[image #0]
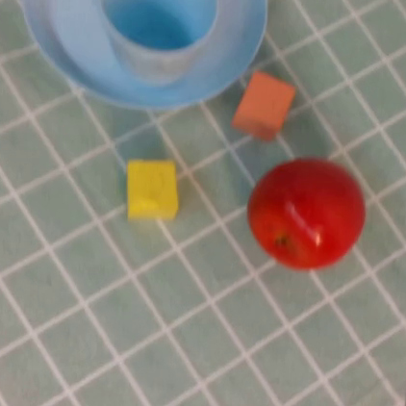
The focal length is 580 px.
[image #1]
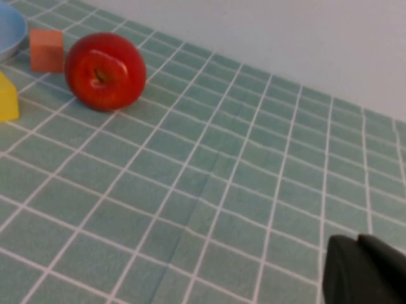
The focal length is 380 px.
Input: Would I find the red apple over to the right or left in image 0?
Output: right
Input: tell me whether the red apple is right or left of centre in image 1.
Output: left
